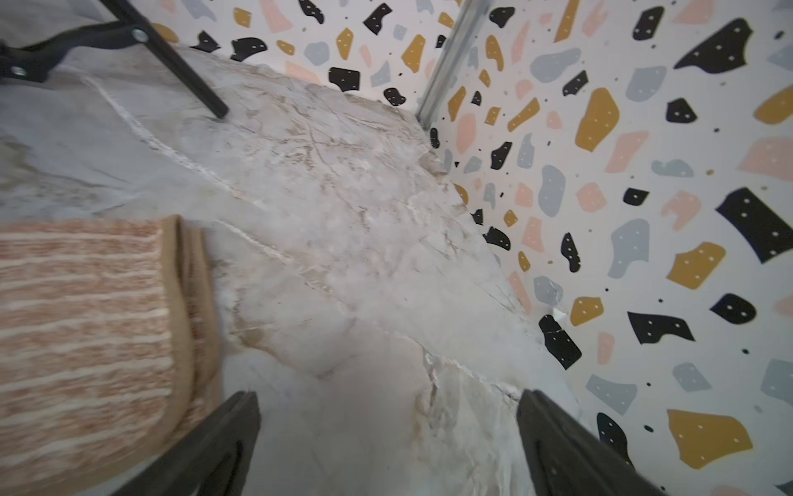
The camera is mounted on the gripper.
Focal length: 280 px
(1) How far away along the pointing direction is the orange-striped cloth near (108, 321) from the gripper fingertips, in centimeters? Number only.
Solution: 4.8
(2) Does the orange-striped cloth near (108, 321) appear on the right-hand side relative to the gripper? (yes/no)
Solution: no
